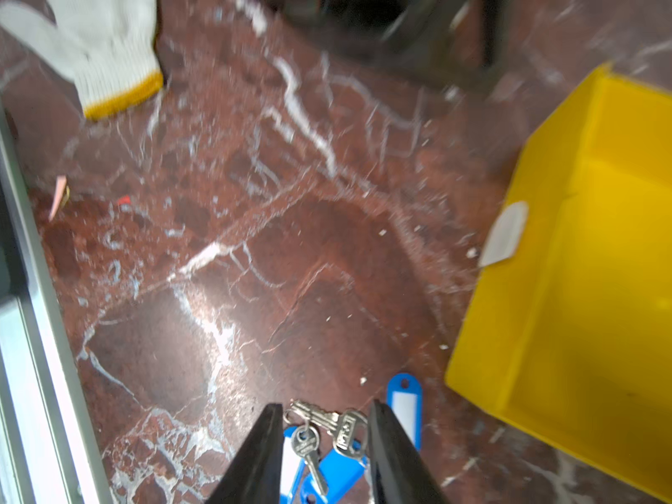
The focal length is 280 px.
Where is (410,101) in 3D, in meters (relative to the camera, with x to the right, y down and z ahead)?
(0.060, -0.115, 0.235)

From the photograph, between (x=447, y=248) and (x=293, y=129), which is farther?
(x=293, y=129)

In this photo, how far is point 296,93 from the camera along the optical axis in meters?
0.24

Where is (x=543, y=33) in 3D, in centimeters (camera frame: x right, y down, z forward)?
(17.4, -17.1, 24.7)

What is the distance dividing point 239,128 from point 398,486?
24.2cm

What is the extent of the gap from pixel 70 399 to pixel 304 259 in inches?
7.43

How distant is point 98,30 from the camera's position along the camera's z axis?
0.24 meters

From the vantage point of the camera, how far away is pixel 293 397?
19.1cm

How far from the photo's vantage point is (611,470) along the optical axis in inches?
5.14

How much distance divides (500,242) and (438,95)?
5.09 inches

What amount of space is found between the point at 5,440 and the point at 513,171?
40.7 centimetres

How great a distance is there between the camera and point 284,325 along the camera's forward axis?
0.20 metres

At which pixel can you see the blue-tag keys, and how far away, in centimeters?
(311, 437), 18.5 centimeters

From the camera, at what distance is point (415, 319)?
20.1 centimetres

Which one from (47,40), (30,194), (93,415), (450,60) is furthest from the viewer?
(47,40)

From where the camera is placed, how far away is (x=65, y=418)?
0.618ft

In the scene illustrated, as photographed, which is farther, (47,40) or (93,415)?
(47,40)

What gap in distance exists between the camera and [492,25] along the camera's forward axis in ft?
0.41
